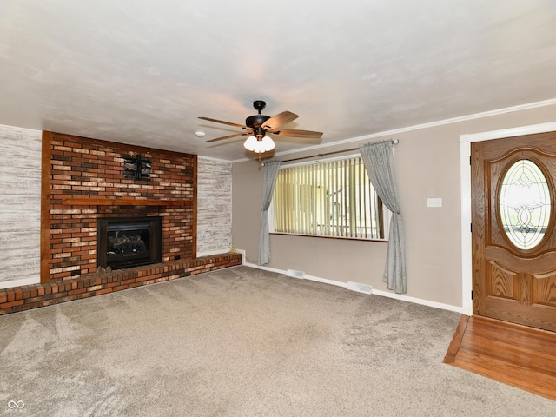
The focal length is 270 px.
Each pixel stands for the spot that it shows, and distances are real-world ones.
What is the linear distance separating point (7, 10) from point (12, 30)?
222mm

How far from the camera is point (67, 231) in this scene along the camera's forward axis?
13.5ft

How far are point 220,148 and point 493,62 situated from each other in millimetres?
4077

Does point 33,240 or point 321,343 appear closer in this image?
point 321,343

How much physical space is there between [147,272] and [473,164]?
5.08m

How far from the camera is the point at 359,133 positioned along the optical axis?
13.4 ft

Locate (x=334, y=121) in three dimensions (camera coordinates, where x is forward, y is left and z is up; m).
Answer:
(3.49, -0.73, 1.12)

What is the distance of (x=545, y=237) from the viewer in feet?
9.70

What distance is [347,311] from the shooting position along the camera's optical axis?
11.4 ft

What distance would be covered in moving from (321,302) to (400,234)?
58.1 inches

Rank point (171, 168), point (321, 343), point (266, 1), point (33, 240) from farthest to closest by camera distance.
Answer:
point (171, 168)
point (33, 240)
point (321, 343)
point (266, 1)

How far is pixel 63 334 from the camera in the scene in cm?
282

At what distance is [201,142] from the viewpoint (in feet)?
15.1

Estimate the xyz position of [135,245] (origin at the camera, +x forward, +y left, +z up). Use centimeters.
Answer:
(499, 261, -68)

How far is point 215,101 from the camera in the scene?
9.19 feet

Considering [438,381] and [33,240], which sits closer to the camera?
[438,381]

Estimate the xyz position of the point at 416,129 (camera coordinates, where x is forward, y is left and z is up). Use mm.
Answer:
(3744, -1910, 1096)

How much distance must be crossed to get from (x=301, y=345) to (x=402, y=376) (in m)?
0.90

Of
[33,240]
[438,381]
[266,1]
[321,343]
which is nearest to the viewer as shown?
[266,1]

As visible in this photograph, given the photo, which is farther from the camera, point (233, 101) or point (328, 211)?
point (328, 211)

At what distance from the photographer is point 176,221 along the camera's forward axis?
5.43 metres

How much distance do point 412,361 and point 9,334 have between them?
3.97 meters

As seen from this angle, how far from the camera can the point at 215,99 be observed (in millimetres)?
2756
